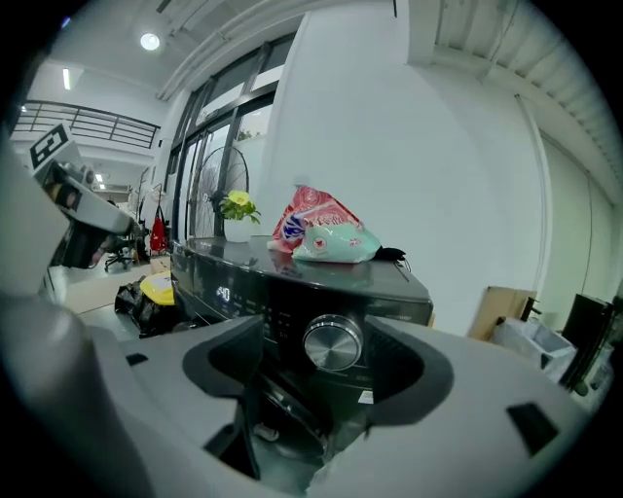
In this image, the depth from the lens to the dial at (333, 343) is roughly 13.6 centimetres.
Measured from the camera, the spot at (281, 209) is 105.5 centimetres away.
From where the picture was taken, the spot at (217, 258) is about 22.3 centimetres away.
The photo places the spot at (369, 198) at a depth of 83.5 centimetres.
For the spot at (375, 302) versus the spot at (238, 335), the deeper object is the spot at (375, 302).
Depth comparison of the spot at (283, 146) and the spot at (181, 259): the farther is the spot at (283, 146).
